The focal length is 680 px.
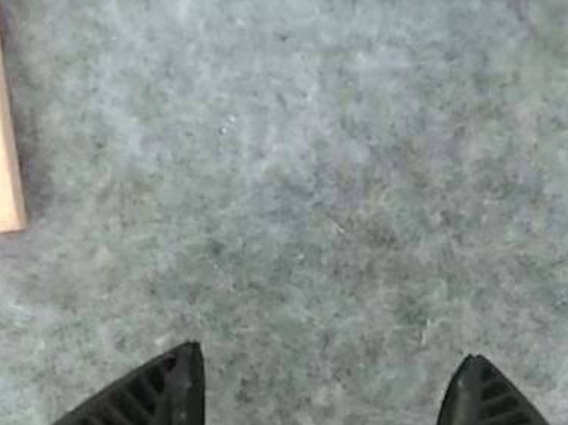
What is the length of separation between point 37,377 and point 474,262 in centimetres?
9.2

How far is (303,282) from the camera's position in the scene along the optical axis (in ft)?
0.456

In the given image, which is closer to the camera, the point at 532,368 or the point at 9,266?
the point at 9,266

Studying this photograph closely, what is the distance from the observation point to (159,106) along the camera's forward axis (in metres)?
0.133

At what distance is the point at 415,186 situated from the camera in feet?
0.470

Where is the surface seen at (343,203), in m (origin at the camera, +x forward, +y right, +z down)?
(0.140, 0.012, -0.002)

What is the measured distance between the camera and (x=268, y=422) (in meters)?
0.138

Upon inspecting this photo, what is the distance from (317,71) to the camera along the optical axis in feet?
0.455

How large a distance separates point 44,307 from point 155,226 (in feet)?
0.087

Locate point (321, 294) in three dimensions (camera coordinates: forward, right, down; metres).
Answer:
(0.140, 0.008, 0.017)

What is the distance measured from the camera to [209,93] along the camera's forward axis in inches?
5.31

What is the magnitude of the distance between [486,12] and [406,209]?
4.3 centimetres

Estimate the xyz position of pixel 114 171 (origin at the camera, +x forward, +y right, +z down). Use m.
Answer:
(0.132, -0.033, -0.008)

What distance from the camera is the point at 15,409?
0.129 metres

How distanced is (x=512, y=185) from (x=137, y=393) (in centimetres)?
8.9

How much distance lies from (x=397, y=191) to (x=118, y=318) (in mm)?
62

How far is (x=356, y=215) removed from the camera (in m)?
0.141

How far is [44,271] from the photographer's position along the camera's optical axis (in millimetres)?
130

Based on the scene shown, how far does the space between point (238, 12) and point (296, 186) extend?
0.036 m

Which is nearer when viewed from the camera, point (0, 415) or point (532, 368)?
point (0, 415)
